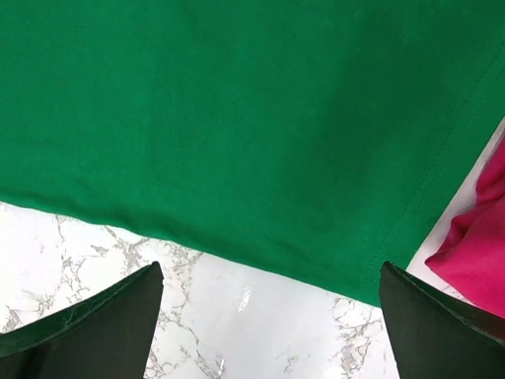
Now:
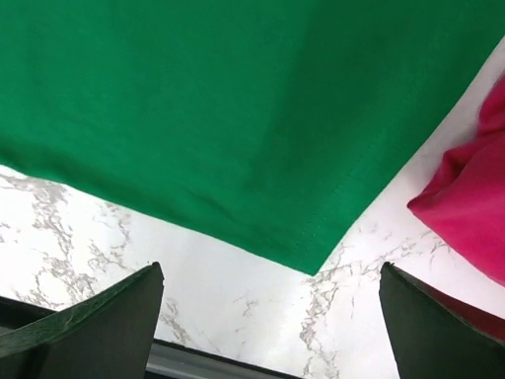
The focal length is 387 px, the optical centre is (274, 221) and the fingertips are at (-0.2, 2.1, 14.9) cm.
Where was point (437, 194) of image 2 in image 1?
[448, 252]
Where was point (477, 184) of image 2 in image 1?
[479, 242]
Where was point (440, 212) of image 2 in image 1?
[453, 267]
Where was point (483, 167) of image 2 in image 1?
[482, 228]
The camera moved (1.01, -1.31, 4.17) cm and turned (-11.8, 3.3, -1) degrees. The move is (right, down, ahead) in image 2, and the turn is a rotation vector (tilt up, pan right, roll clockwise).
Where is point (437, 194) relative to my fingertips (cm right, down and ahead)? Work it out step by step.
In image 1: (448, 252)
Lens distortion: small
Corrected for the turn = (448, 252) rotated by (11.8, -3.3, 1) degrees = (423, 175)
Parallax in y = 175 - 194 = -19 px
Pixels from centre = 175 - 221 = -46 px
Depth = (focal length * move down - pixels from centre * move ahead) / parallax = (387 * (-1.31) - (-46) * 4.17) / (-19) = (-506.97 - (-191.82)) / (-19) = -315.15 / (-19) = 16.6 cm
Right of the camera = (x - centre x) * depth / focal length = (437 - 274) * 16.6 / 387 = 7.0 cm
Down from the camera = (y - centre y) * depth / focal length = (194 - 221) * 16.6 / 387 = -1.2 cm
From the fingertips = (right, down, depth) - fingertips = (7.0, -1.2, 16.6) - (-0.2, 2.1, 14.9) = (7.2, -3.3, 1.7) cm
Between the fingers? no
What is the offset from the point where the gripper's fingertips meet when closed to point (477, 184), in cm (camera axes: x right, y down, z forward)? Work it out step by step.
In image 1: (479, 242)
Lens distortion: small
Corrected for the turn = (479, 242) rotated by (11.8, -3.3, 1) degrees = (453, 166)
Parallax in x = 453 - 477 = -24 px
Pixels from centre = 453 - 274 = 179 px
Depth = (focal length * move right - pixels from centre * move ahead) / parallax = (387 * 1.01 - 179 * 4.17) / (-24) = (390.87 - 746.43) / (-24) = -355.56 / (-24) = 14.8 cm
Right of the camera = (x - centre x) * depth / focal length = (477 - 274) * 14.8 / 387 = 7.8 cm
Down from the camera = (y - centre y) * depth / focal length = (184 - 221) * 14.8 / 387 = -1.4 cm
From the fingertips = (right, down, depth) - fingertips = (7.8, -1.4, 14.8) - (-0.2, 2.1, 14.9) = (8.0, -3.5, -0.1) cm
Between the fingers? no
